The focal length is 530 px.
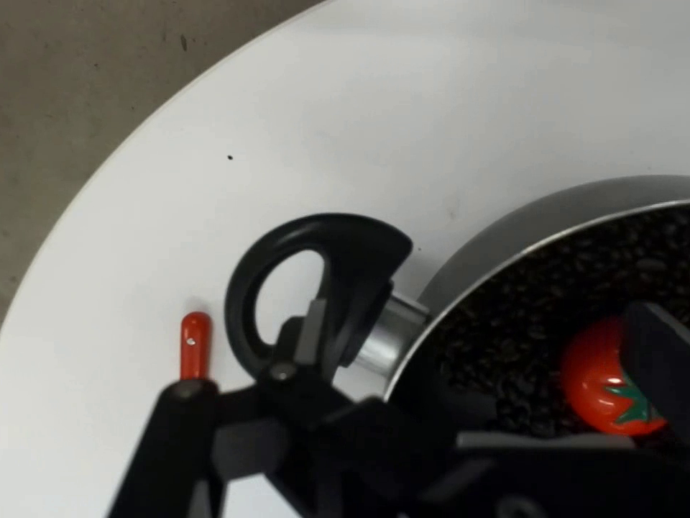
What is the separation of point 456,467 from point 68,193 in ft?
4.08

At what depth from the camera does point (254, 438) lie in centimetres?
11.2

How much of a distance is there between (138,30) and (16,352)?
82.6cm

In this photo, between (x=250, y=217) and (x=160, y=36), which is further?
(x=160, y=36)

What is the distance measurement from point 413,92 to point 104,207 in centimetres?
20.2

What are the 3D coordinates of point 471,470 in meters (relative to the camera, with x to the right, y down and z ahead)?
(0.019, 0.033, 0.080)

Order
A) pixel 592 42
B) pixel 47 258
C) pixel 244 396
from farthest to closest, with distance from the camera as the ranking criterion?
pixel 47 258 → pixel 592 42 → pixel 244 396

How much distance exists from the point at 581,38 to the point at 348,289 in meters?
0.18

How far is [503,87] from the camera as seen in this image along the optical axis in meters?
0.27

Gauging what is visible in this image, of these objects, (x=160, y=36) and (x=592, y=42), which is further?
(x=160, y=36)

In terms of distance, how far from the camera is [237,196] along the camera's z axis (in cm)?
31.8

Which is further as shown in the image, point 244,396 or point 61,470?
point 61,470

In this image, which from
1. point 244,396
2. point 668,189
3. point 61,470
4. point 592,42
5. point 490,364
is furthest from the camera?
point 61,470

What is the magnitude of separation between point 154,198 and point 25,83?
983 millimetres

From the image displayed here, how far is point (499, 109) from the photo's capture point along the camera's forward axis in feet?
0.90

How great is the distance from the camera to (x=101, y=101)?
42.56 inches

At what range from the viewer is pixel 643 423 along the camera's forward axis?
23.6 centimetres

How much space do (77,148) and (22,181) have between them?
0.513ft

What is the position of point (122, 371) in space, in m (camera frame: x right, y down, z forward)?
(-0.150, 0.076, 0.365)

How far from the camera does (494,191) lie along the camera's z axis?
286 mm

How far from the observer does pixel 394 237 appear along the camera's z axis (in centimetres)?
20.0

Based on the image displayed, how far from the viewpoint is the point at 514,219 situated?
0.22 metres

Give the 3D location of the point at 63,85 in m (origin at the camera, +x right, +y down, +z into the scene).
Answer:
(-0.559, -0.345, 1.085)
